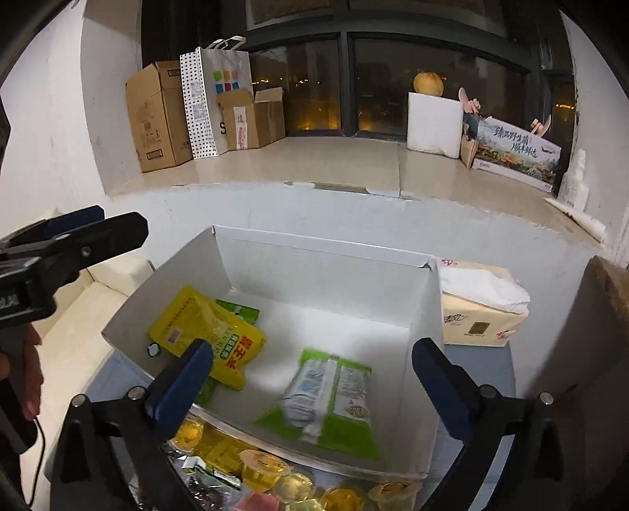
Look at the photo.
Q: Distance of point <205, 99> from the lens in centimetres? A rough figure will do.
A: 56
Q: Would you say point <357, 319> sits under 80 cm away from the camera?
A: yes
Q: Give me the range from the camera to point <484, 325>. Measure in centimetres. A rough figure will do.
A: 23
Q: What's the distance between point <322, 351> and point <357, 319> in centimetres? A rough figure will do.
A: 7
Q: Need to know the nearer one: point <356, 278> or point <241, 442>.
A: point <241, 442>
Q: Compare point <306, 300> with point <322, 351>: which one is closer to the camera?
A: point <322, 351>
